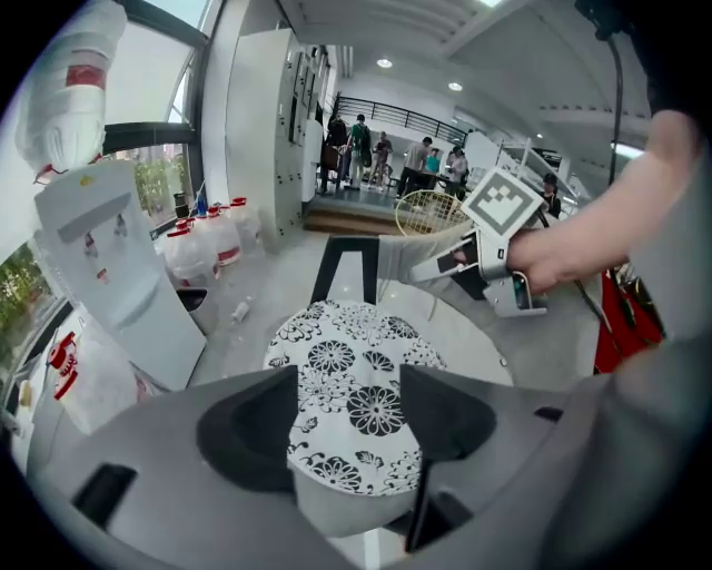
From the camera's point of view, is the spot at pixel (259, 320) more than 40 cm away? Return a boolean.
true

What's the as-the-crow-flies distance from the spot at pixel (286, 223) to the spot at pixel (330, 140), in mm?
1792 mm

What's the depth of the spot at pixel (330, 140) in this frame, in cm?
212.6 cm

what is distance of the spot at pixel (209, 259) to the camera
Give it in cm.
76.4 cm

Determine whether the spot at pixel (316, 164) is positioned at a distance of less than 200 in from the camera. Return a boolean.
true

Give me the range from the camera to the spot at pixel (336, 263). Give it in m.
0.366 m

